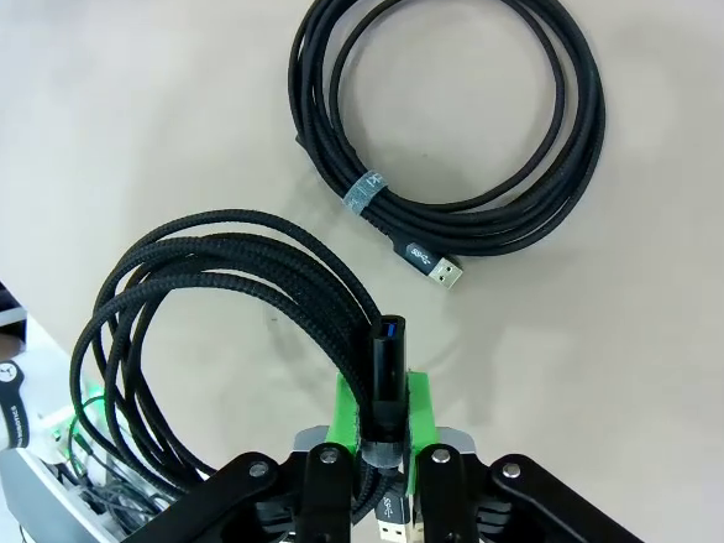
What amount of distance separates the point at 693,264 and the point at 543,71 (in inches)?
4.52

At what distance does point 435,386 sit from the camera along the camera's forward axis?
223 millimetres

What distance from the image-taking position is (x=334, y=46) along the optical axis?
21.6cm

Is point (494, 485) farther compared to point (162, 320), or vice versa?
point (162, 320)

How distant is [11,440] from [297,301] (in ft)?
1.91

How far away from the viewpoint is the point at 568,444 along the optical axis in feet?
0.66

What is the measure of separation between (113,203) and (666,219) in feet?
1.12

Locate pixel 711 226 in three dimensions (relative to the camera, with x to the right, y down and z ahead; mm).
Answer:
(163, -21, 164)

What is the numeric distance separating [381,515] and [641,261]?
157 millimetres

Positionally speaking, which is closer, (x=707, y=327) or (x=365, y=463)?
(x=365, y=463)

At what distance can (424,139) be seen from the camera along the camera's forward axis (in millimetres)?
207

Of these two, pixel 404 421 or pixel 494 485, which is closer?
pixel 494 485

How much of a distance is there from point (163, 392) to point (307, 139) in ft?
0.69

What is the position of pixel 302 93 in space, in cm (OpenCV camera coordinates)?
(-2.9, -8.6, 20.3)

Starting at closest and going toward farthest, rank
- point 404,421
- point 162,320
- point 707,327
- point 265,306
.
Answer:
point 404,421 → point 707,327 → point 265,306 → point 162,320

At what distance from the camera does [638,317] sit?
18.2 centimetres

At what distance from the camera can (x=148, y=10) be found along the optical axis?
0.26 meters

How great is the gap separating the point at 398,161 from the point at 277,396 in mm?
152

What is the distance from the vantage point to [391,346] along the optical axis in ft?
0.39

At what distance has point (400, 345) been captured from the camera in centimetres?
12.1

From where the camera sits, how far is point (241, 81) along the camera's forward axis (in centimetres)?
23.8

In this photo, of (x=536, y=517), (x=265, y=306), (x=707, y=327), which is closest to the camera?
(x=536, y=517)

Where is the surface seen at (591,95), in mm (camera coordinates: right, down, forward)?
(99, -76, 167)
